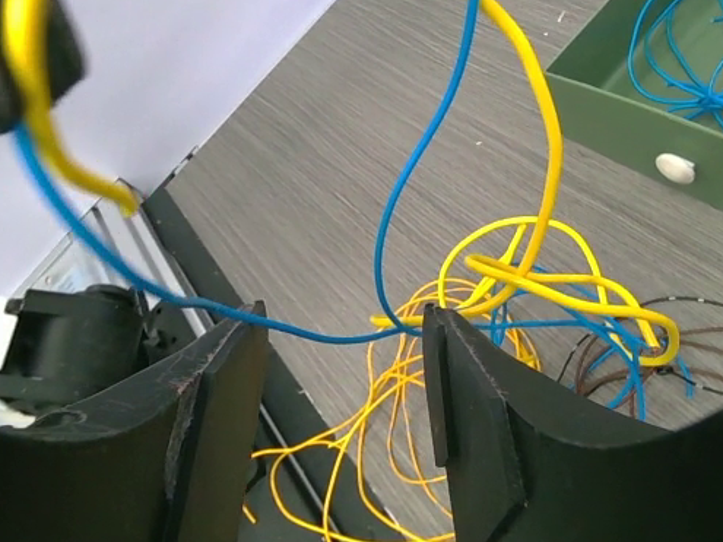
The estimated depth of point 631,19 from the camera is 36 centimetres.
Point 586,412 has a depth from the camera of 8 centimetres.
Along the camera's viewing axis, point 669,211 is 33 centimetres out.
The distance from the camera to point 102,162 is 62 centimetres.
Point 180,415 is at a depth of 8 centimetres.
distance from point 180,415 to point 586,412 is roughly 6 centimetres
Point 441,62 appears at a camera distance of 47 centimetres.
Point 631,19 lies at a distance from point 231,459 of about 37 centimetres.
